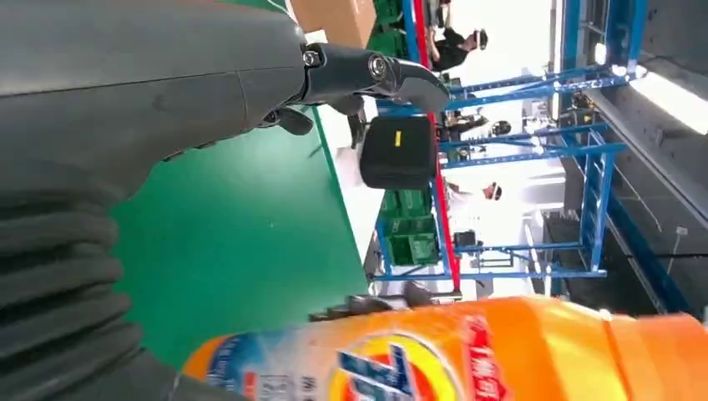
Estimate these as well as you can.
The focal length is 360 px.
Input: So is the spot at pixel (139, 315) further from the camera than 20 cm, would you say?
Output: yes
